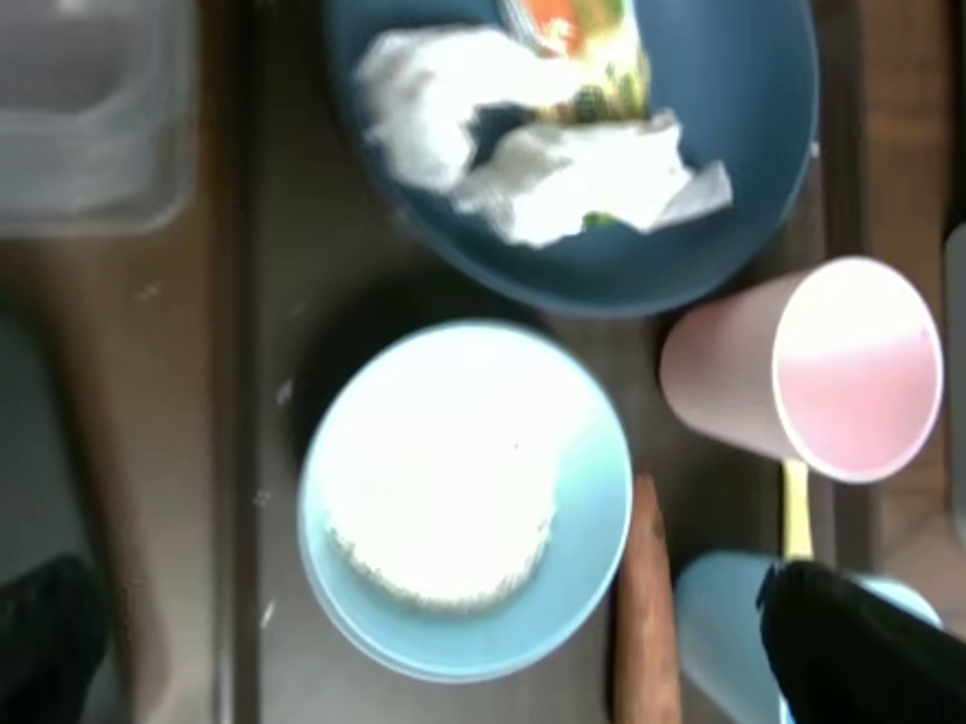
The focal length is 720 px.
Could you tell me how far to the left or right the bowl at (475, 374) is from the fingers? 0.6 inches to the right.
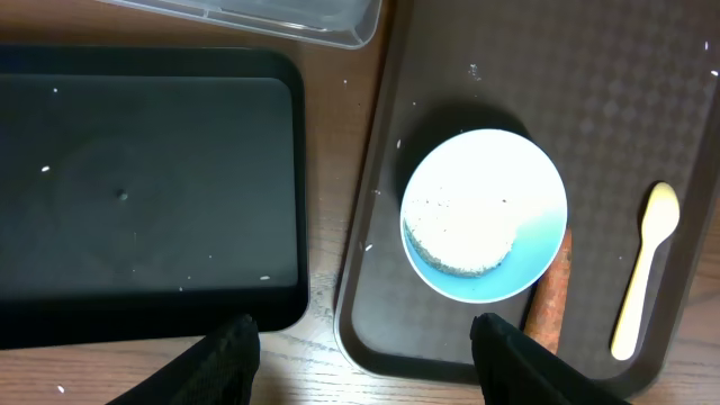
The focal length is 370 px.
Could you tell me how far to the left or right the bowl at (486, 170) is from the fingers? 3.8 inches to the right.
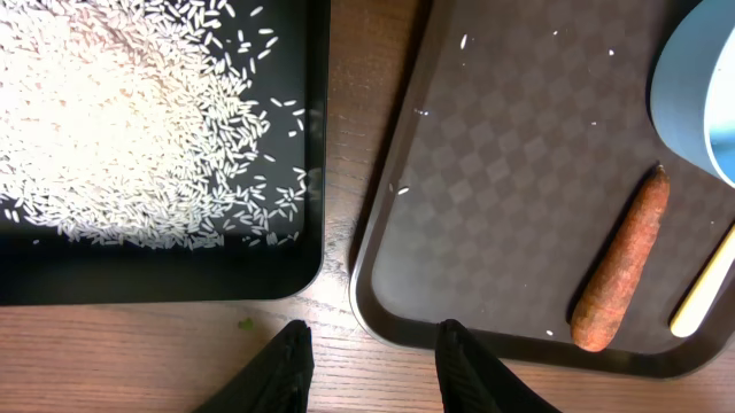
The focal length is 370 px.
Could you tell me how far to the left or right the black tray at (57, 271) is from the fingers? 6.4 inches to the left.
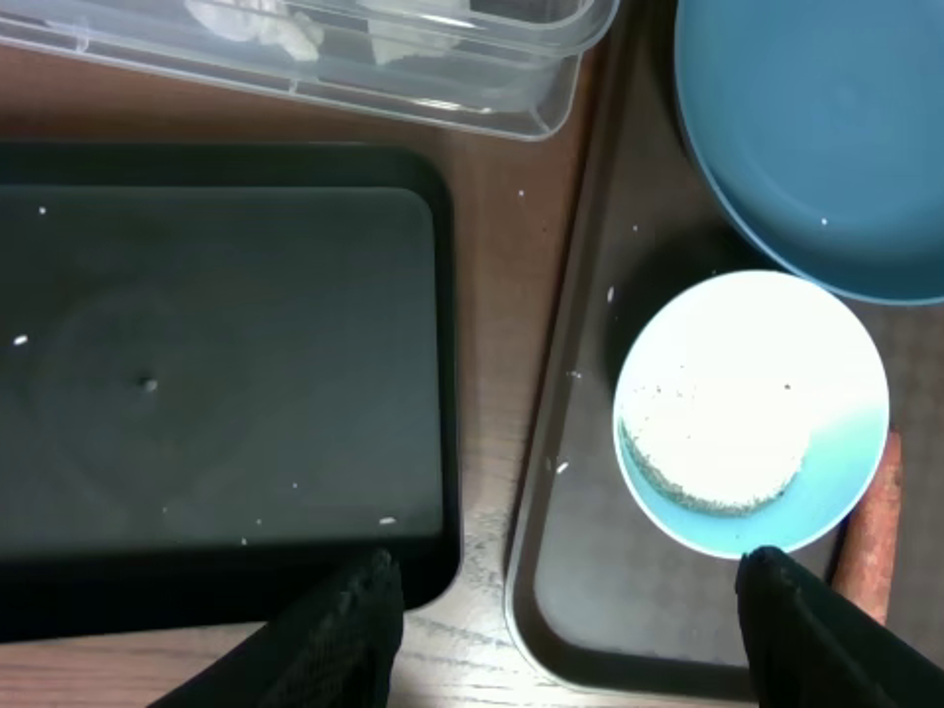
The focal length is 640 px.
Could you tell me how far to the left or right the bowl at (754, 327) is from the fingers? 3.4 inches to the right.
